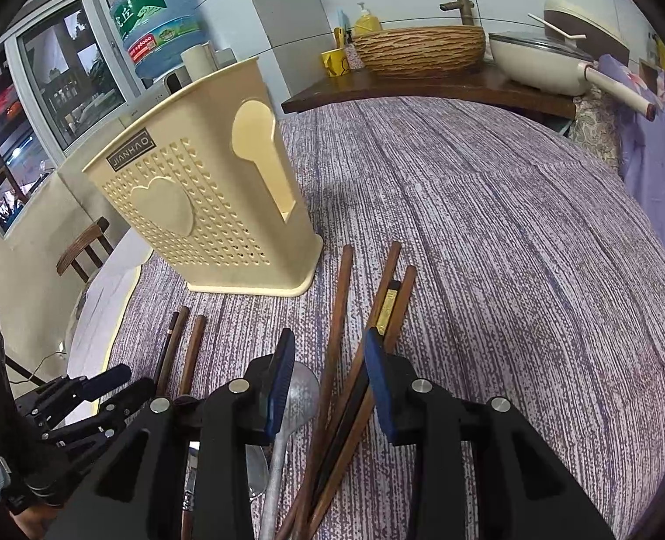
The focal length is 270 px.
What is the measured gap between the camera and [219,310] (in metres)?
0.208

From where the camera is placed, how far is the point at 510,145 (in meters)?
0.251

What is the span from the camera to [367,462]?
0.112 meters

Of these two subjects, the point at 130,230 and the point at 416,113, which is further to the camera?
the point at 130,230

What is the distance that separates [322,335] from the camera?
0.169m

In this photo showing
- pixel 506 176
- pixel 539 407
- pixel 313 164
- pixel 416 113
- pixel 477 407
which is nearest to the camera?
pixel 477 407

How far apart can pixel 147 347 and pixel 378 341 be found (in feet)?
0.732

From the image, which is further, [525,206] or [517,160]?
[517,160]

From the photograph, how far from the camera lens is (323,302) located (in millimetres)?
185

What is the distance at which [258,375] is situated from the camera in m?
0.086

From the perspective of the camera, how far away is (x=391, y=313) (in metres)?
0.161

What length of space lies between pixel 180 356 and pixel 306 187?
0.706 feet

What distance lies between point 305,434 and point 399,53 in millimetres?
708

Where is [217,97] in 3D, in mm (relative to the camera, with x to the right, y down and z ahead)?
(-52, -78, 94)

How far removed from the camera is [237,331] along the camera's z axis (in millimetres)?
189

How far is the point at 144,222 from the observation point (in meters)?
0.161

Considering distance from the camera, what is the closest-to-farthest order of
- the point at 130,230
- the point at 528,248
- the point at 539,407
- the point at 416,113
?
the point at 539,407 < the point at 528,248 < the point at 416,113 < the point at 130,230

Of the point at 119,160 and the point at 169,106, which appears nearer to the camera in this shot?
the point at 169,106

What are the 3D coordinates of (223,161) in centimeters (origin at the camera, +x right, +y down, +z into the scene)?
(-5.1, -5.1, 11.2)

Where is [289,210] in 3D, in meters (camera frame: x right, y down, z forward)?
(-0.030, -0.040, 0.179)

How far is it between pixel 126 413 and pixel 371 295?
0.650ft

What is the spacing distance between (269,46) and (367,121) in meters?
0.539

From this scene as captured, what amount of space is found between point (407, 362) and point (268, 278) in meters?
0.126
